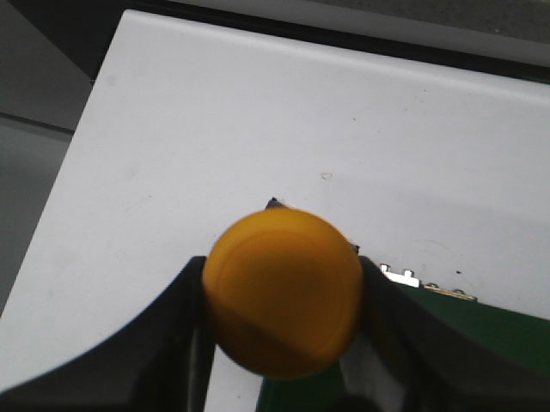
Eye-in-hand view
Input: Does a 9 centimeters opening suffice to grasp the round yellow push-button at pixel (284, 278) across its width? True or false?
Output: True.
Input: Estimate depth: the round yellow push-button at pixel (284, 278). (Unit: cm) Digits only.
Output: 9.9
